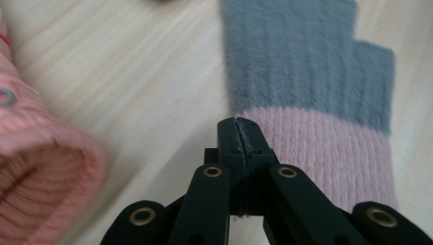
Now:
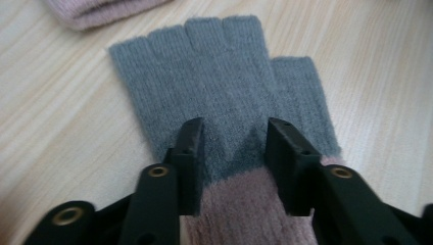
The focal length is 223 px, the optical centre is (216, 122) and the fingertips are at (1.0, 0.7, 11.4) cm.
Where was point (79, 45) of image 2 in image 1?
[156, 11]
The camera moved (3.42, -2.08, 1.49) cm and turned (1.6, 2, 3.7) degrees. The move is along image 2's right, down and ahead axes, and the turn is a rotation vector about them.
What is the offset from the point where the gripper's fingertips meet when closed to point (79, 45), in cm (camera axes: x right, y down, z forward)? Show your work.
Match in image 1: (156, 11)
Lens distortion: small
Corrected for the turn = (156, 11) rotated by (-1.6, -2, -3.7) degrees = (142, 22)
Parallax in x = 142 - 79 = 63 px
Pixels from centre = 142 - 216 = -74 px
Depth = (focal length * move right - pixels from centre * move ahead) / parallax = (223 * 3.42 - (-74) * 1.49) / 63 = (762.66 - (-110.26)) / 63 = 872.92 / 63 = 13.9 cm
Right of the camera ~ -8.7 cm
Down from the camera ~ -4.9 cm
Offset = (right, down, depth) - fingertips = (-8.7, -4.9, 13.9) - (1.0, 0.7, 11.4) = (-9.7, -5.6, 2.5) cm
Would closing now pinch that exact spot? no
